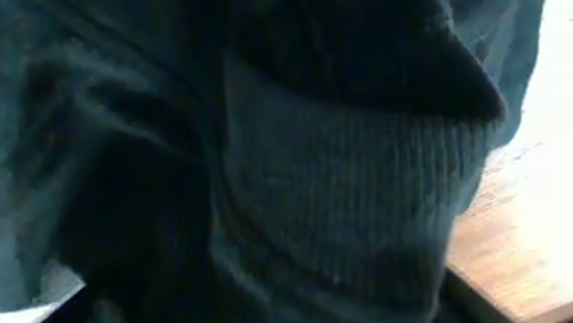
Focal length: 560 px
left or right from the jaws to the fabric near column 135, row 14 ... left
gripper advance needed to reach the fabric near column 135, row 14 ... 26 millimetres
